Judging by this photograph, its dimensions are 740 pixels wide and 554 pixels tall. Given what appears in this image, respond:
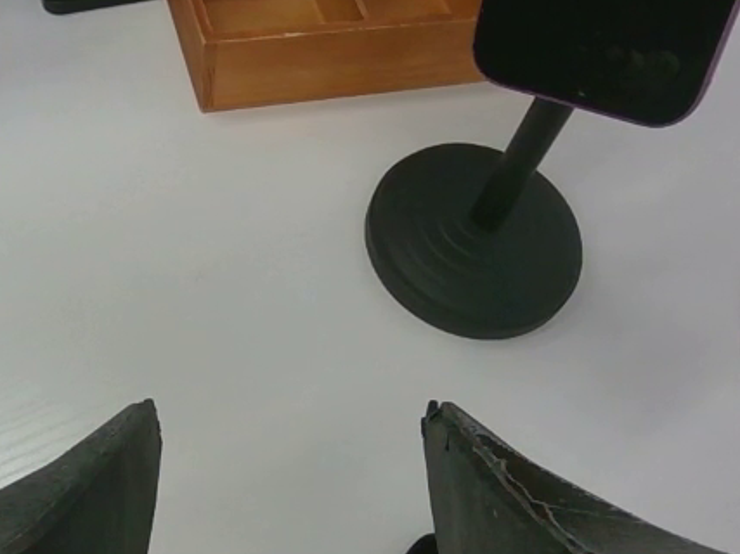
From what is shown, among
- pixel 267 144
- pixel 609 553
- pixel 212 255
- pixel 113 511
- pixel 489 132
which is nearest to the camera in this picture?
pixel 609 553

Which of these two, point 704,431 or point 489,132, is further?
point 489,132

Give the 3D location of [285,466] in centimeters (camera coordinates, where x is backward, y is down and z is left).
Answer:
(-31.4, 8.1, 3.7)

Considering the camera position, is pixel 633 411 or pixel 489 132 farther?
pixel 489 132

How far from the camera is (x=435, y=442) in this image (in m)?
0.136

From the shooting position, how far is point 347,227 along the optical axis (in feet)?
1.268

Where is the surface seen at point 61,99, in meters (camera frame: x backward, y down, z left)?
(-0.389, -0.094, 0.163)

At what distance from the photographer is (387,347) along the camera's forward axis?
0.355 metres

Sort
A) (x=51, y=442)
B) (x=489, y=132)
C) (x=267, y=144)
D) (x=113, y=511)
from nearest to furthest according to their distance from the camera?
(x=113, y=511), (x=51, y=442), (x=267, y=144), (x=489, y=132)

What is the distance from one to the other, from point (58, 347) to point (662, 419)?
285 mm

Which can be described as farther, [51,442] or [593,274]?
[593,274]

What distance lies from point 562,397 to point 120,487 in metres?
0.286

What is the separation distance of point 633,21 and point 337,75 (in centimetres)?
21.9

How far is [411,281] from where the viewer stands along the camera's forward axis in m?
0.363

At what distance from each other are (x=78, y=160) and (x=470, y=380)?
22.3 cm

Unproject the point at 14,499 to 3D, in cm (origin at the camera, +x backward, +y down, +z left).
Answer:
(-8.9, 2.8, 4.5)

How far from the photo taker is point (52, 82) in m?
0.394

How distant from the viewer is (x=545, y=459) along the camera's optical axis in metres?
0.343

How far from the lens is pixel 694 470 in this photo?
0.358 metres

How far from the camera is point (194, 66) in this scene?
1.305 ft

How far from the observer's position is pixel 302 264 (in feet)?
1.212

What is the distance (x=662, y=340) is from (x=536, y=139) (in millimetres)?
137
